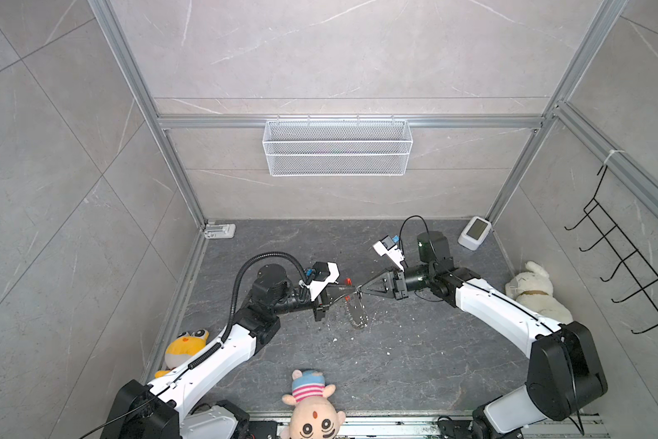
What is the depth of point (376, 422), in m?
0.784
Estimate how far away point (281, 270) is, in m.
0.608
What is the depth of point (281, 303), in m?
0.629
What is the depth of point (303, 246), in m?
1.152
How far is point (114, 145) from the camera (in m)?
0.795
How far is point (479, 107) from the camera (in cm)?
92.5
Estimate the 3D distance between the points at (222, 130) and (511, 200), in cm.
108.2
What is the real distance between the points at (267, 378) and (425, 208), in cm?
84.3
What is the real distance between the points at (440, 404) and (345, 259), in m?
0.542
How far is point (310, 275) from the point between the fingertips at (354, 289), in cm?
15.4
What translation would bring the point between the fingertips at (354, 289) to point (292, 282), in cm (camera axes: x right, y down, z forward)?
-13.0, -2.6, -8.7
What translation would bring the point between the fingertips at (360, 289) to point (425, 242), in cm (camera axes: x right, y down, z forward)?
14.0, -11.4, -5.5
